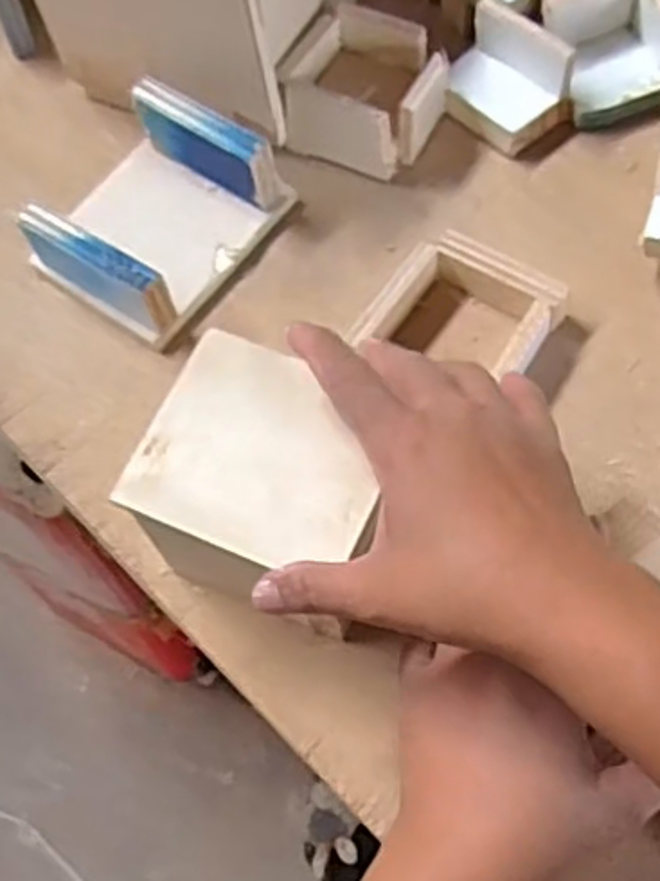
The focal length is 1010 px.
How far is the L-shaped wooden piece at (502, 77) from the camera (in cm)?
55.8
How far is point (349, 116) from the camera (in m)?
0.54
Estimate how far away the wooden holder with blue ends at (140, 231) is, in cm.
54.3
